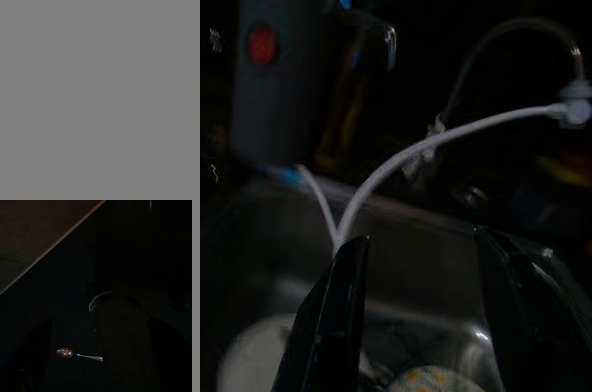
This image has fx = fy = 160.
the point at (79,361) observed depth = 0.687 metres
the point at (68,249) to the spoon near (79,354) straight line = 0.424 metres
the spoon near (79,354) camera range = 0.681 metres
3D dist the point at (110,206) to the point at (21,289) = 0.446 metres
